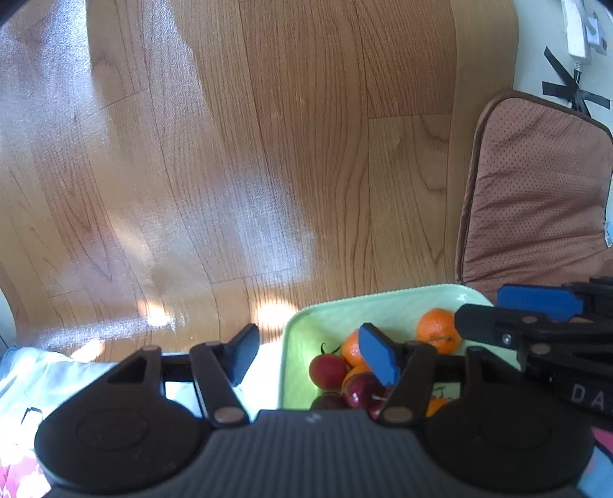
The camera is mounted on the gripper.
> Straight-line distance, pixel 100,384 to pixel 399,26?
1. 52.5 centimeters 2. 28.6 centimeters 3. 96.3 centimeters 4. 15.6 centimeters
2
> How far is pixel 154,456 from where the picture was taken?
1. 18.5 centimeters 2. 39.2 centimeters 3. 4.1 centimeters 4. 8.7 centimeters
3
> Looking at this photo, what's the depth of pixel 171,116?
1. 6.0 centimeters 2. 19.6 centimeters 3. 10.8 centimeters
2
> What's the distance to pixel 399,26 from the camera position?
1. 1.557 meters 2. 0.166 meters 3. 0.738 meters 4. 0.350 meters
2
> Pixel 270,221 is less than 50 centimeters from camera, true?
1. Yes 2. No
1
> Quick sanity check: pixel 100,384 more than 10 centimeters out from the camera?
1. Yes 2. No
2
